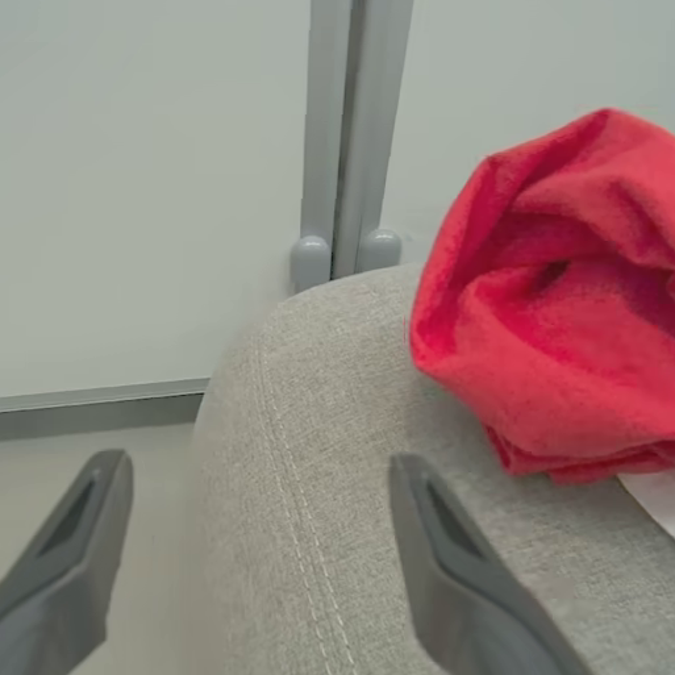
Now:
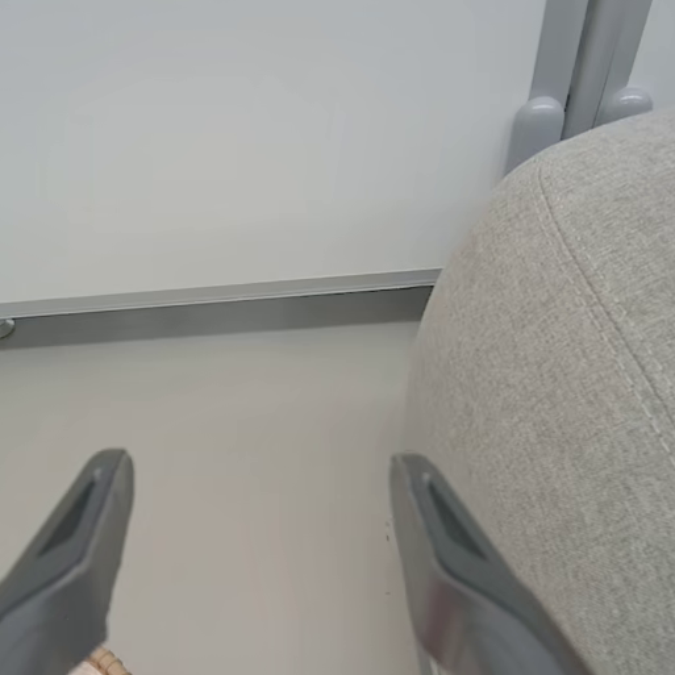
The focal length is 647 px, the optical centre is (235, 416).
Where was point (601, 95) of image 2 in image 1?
[359, 235]
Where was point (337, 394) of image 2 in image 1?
[157, 492]
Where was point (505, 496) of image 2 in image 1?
[217, 607]
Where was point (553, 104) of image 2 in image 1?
[320, 242]
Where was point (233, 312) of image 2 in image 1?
[61, 415]
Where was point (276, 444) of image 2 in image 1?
hidden
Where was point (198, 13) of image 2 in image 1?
[2, 162]
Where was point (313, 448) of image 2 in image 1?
[133, 546]
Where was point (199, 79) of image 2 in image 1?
[8, 216]
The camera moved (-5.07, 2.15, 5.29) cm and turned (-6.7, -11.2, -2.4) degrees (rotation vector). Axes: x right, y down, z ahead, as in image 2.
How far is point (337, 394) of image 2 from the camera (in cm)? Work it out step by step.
Match in image 1: (157, 492)
Lens distortion: small
Without the rotation = (157, 492) rotated by (6.7, 11.2, 2.4) degrees = (283, 415)
Shift in x = 283 - 337 = -54 px
Pixels from centre = 283 - 235 = 48 px
Depth = (focal length · move right - pixels from centre · move ahead) / shift = (647 · (-5.07) - 48 · 5.29) / (-54) = (-3280.29 - 253.92) / (-54) = -3534.21 / (-54) = 65.4 cm
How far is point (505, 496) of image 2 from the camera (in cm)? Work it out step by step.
Match in image 1: (217, 607)
Lens distortion: small
Without the rotation = (217, 607) rotated by (6.7, 11.2, 2.4) degrees = (337, 531)
Shift in x = 337 - 505 = -168 px
Pixels from centre = 337 - 235 = 102 px
Depth = (focal length · move right - pixels from centre · move ahead) / shift = (647 · (-5.07) - 102 · 5.29) / (-168) = (-3280.29 - 539.58) / (-168) = -3819.87 / (-168) = 22.7 cm
